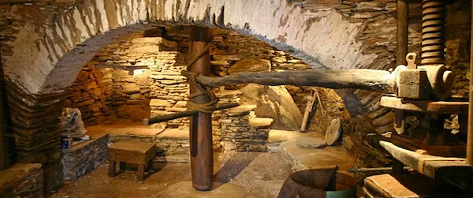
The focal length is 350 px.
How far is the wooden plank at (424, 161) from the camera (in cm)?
128.5
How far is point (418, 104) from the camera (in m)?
1.35
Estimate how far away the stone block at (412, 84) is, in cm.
141.2
